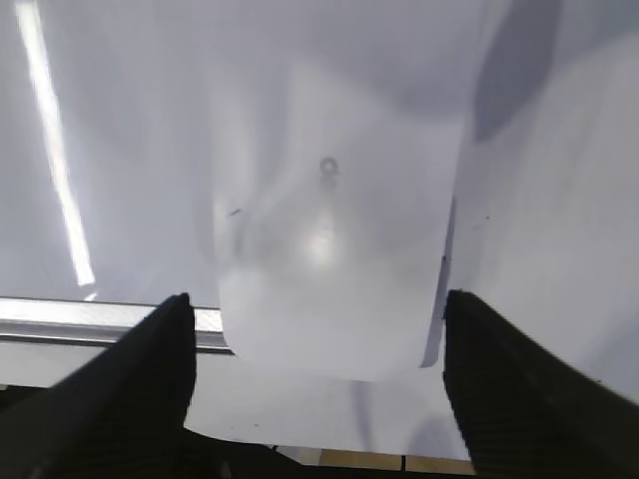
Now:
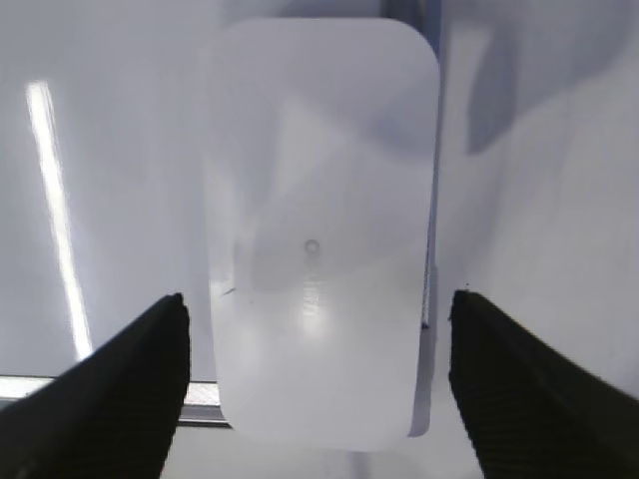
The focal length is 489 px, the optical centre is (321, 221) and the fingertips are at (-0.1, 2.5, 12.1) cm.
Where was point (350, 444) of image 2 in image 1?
[357, 374]
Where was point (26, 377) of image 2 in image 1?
[25, 299]
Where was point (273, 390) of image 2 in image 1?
[279, 321]
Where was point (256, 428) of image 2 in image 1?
[259, 356]
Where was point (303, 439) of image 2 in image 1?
[308, 368]
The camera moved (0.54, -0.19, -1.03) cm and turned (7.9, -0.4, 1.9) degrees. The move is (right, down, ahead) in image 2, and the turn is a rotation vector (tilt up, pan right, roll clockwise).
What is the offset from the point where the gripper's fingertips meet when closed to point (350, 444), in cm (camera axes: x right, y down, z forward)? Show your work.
In image 1: (357, 374)
Lens distortion: small
Corrected for the turn = (357, 374) rotated by (-7.9, 0.4, -1.9) degrees = (369, 451)
Shift in x = 369 − 350 = 19 px
Pixels from centre = 369 − 321 = 48 px
Depth = (focal length × move right − pixels from centre × move ahead) / shift = (489 × 0.54 − 48 × (-1.03)) / 19 = (264.06 − (-49.44)) / 19 = 313.5 / 19 = 16.5 cm
Right of the camera = (x − centre x) × depth / focal length = (350 − 321) × 16.5 / 489 = 1.0 cm
Down from the camera = (y − centre y) × depth / focal length = (444 − 221) × 16.5 / 489 = 7.5 cm
Offset = (right, down, depth) − fingertips = (1.0, 7.5, 16.5) − (-0.1, 2.5, 12.1) = (1.1, 5.0, 4.4) cm
Would the fingertips close on that exact spot? no
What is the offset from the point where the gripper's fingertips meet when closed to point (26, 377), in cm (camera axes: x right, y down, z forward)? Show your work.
In image 1: (25, 299)
Lens distortion: small
Corrected for the turn = (25, 299) rotated by (-7.9, 0.4, -1.9) degrees = (24, 380)
Shift in y = 380 − 377 = 3 px, too small to triangulate
Depth ≈ 21.0 cm
Right of the camera = (x − centre x) × depth / focal length = (26 − 321) × 21.0 / 489 = -12.7 cm
Down from the camera = (y − centre y) × depth / focal length = (377 − 221) × 21.0 / 489 = 6.7 cm
Offset = (right, down, depth) − fingertips = (-12.7, 6.7, 21.0) − (-0.1, 2.5, 12.1) = (-12.6, 4.2, 8.9) cm
Would the fingertips close on that exact spot? no
